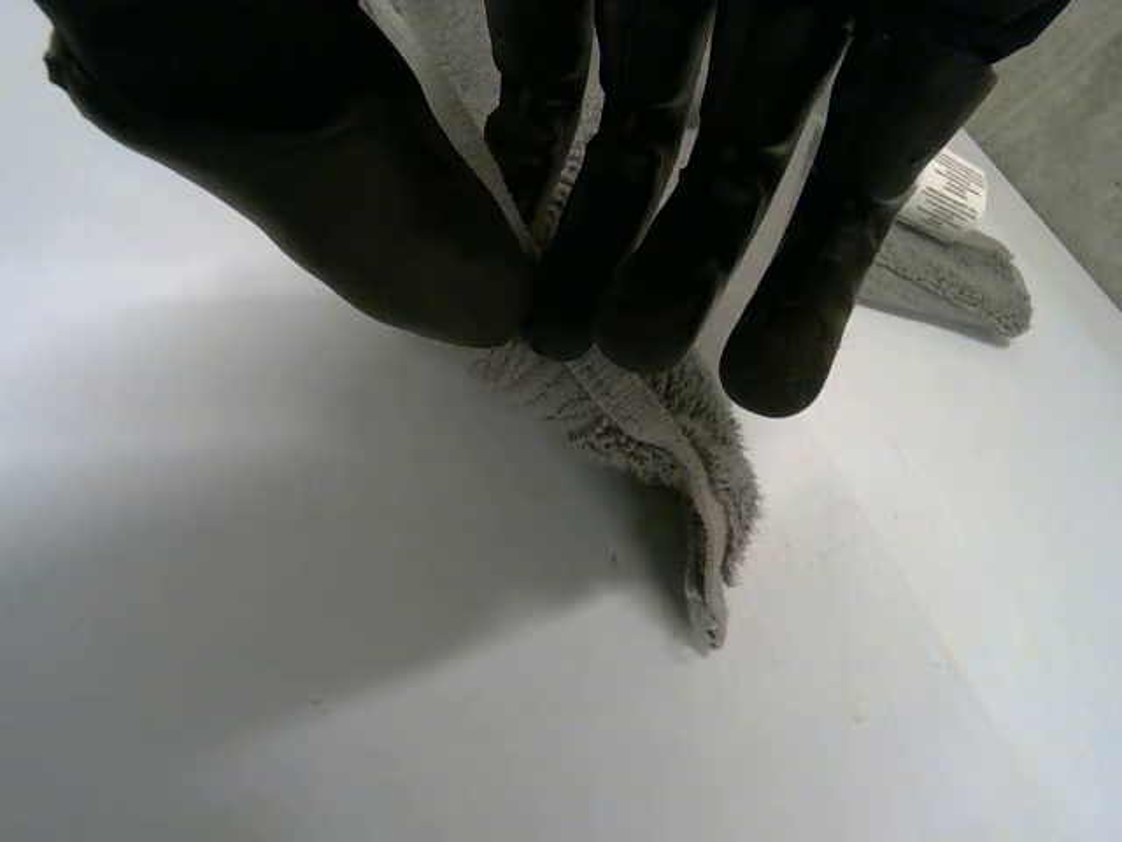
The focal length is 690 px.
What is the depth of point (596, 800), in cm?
12.2
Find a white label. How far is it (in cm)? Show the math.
Pixel: (944, 206)
Endpoints: (931, 233), (969, 162)
Size in the image = √((969 - 931)² + (233 - 162)²) = 81 px
True size ≈ 3.6 cm
Distance from the camera = focal length × true size / size in the image = 690 × 3.6 / 81 = 30.7 cm
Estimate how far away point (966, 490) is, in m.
0.248
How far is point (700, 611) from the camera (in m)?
0.153
